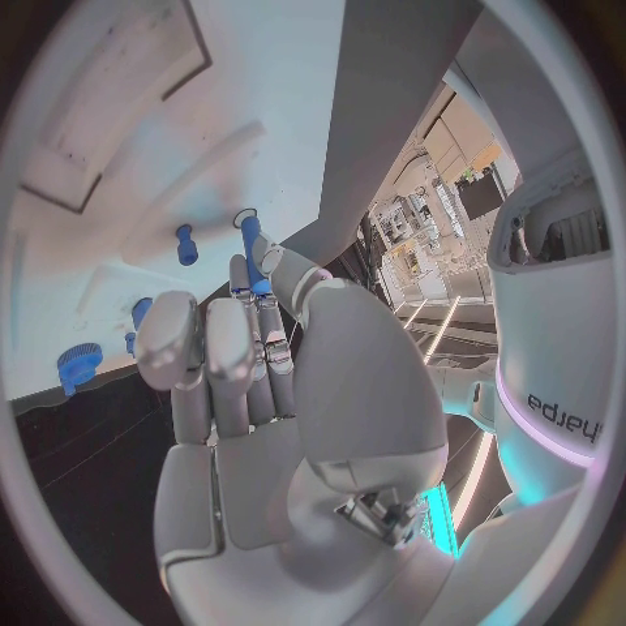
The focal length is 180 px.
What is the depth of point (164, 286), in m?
0.132
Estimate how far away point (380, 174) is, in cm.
21.5
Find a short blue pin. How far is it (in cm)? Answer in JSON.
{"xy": [187, 244], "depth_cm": 9.3}
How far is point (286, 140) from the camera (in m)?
0.094
